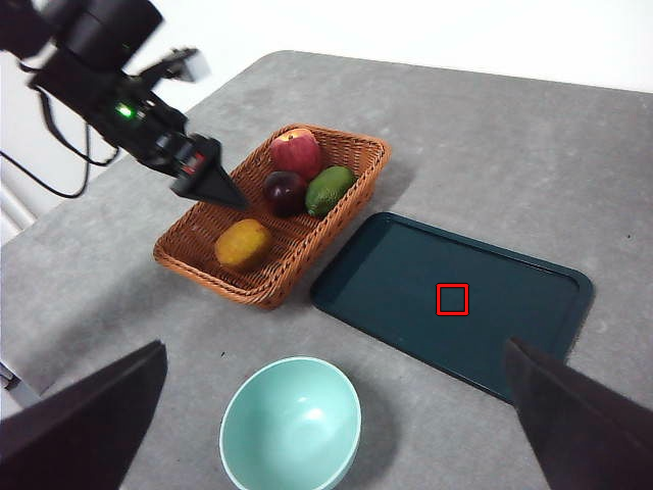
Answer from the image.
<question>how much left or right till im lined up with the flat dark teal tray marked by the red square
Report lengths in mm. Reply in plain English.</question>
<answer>With respect to the gripper tips, the lateral displacement of the flat dark teal tray marked by the red square is 125 millimeters right.</answer>
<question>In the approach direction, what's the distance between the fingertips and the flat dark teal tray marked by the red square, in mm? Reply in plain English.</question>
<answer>The axial distance from the jaws to the flat dark teal tray marked by the red square is 329 millimeters.</answer>
